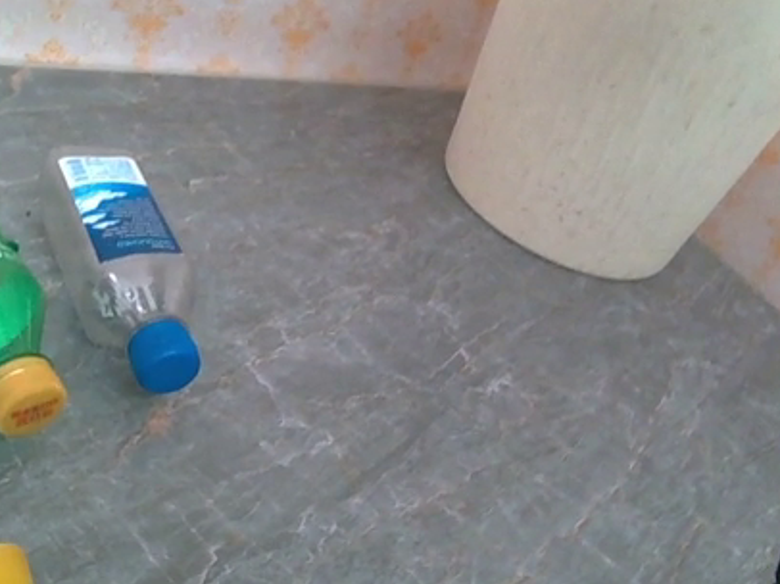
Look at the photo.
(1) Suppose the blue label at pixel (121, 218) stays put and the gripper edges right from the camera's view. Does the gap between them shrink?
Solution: no
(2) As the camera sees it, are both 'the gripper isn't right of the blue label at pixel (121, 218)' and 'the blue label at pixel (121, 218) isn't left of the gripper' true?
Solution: no
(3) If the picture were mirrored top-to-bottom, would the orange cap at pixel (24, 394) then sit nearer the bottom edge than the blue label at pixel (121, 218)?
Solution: no
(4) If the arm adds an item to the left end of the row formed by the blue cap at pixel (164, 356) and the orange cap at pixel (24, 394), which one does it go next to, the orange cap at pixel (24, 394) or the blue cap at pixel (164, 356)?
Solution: the orange cap
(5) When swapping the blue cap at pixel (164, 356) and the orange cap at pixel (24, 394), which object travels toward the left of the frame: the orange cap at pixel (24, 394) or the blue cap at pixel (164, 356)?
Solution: the blue cap
